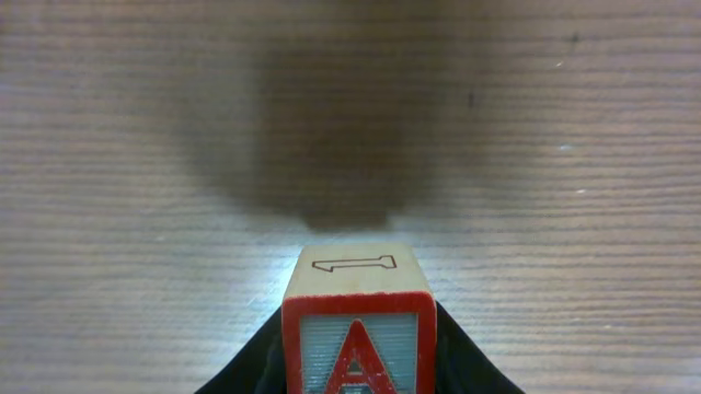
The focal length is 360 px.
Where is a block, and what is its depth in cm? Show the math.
Location: (358, 304)
Edge pixels: (282, 318), (435, 318)
Size in pixels = 435 - 282 = 153 px
Real size ≈ 3.0 cm
Depth = focal length · real size / size in pixels = 360 · 3.0 / 153 = 7.1 cm
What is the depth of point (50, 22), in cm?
10.7
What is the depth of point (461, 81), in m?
0.12
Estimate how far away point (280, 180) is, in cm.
12.1
